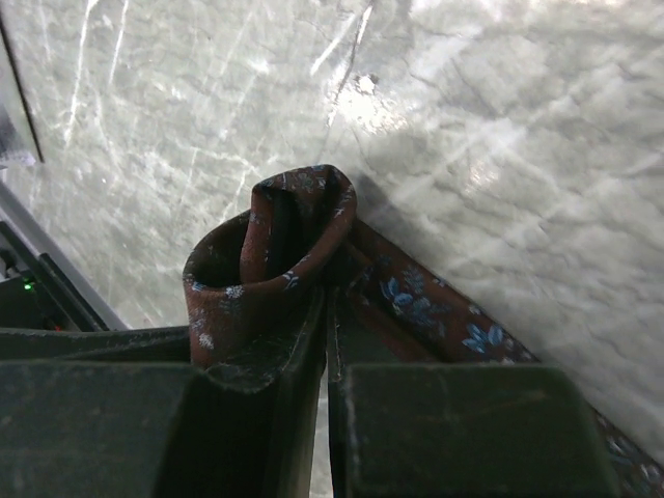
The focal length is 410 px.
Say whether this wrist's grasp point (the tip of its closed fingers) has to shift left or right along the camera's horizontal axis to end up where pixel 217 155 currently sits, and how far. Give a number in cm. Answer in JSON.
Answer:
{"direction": "left", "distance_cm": 5.1}

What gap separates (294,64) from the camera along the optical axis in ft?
0.477

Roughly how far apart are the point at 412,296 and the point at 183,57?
0.143 m

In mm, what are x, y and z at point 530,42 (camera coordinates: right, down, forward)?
(48, -51, 101)

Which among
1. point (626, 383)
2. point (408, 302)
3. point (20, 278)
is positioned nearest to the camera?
point (626, 383)

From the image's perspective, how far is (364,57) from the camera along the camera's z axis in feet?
0.421

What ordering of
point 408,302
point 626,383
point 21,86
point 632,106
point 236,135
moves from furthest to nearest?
point 21,86 → point 236,135 → point 408,302 → point 626,383 → point 632,106

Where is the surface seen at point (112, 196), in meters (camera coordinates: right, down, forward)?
(-0.147, -0.032, 0.263)

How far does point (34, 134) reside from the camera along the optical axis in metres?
0.306

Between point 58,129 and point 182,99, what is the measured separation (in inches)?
5.96

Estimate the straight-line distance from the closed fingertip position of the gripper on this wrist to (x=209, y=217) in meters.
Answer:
0.090

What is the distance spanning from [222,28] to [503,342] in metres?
0.155

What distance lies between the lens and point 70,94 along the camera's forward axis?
0.829 ft

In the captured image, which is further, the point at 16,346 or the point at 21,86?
the point at 21,86

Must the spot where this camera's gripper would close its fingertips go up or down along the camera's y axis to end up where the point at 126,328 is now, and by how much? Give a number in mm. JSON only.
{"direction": "down", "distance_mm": 47}

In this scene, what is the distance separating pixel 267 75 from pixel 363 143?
0.161 feet

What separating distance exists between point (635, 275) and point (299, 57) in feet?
0.403

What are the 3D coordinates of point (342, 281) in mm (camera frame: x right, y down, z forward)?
(1, 12, 142)

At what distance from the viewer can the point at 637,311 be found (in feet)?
0.347

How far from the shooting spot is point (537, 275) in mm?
118

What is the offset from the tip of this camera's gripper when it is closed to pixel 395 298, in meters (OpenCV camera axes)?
(0.025, 0.000, -0.005)

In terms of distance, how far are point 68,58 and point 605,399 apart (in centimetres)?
30.1

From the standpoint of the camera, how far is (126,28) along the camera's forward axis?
0.197m

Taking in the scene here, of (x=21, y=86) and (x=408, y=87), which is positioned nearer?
(x=408, y=87)

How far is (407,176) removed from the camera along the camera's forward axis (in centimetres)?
13.3

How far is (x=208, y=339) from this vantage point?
10.0 cm

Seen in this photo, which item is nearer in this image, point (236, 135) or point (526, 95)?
point (526, 95)
